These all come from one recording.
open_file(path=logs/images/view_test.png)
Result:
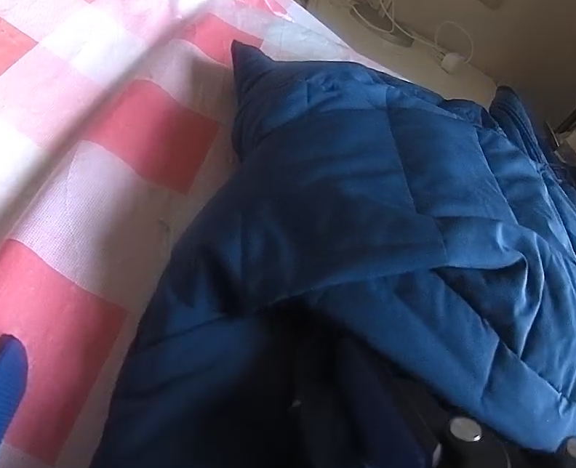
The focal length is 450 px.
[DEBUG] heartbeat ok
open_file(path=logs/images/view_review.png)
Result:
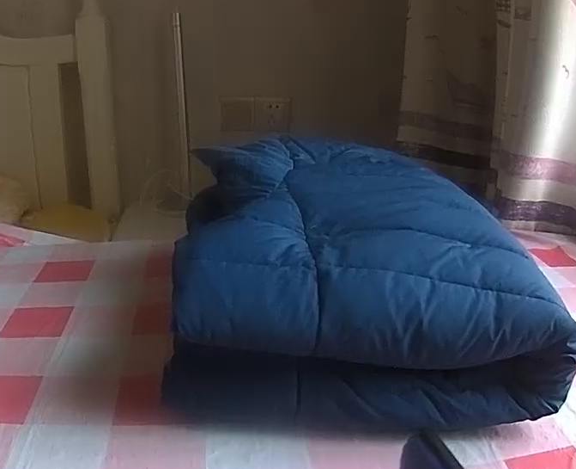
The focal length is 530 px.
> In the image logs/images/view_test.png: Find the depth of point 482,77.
Roughly 97.0 centimetres.
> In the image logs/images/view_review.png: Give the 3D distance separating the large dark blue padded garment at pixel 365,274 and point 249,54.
105.2 centimetres or so.
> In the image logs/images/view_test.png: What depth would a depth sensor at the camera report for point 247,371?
It's 11.2 centimetres away.
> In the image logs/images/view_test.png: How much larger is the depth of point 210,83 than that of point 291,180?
By about 9.1 centimetres.
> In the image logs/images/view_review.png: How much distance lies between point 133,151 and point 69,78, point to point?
The distance is about 23.9 centimetres.
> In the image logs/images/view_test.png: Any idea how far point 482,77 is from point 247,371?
I get 106.7 centimetres.
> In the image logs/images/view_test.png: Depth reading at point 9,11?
About 17.9 centimetres.
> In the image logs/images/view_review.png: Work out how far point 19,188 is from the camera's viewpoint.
The depth is 114.2 centimetres.
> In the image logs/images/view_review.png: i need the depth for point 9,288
I'd say 46.2 centimetres.
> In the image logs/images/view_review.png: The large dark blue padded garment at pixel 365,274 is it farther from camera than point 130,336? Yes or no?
no
